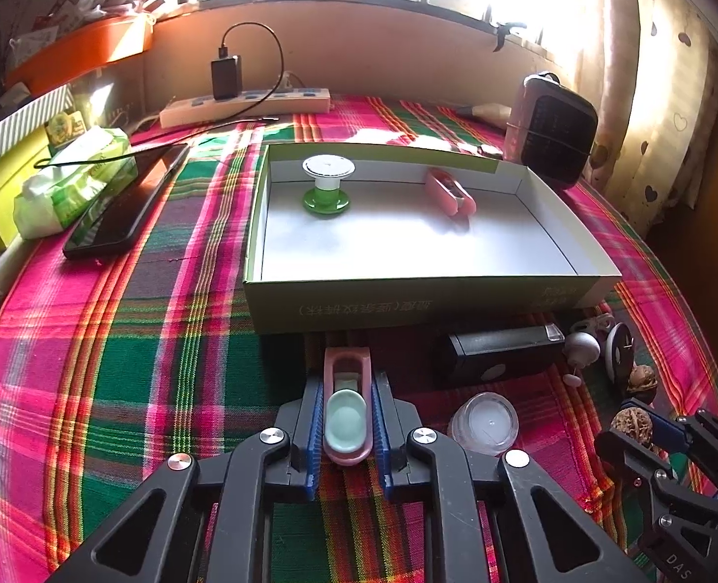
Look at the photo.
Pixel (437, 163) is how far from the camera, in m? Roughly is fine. Depth: 0.23 metres.
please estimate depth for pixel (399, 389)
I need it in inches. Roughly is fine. Approximately 5 inches.
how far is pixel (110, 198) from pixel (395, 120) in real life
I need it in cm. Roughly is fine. I'd say 37 centimetres.
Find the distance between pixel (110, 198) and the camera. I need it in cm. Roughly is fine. Close to 19 centimetres.
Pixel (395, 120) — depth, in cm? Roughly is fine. 39 centimetres, roughly.
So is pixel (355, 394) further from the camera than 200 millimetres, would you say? no
